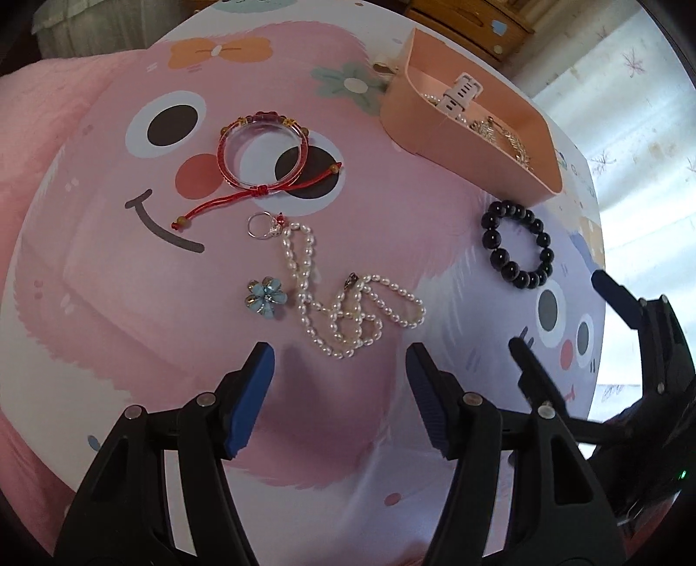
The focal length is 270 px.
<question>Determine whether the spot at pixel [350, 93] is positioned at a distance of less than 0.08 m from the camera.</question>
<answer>no</answer>
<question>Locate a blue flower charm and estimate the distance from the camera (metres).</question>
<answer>[265, 296], 0.13 m</answer>
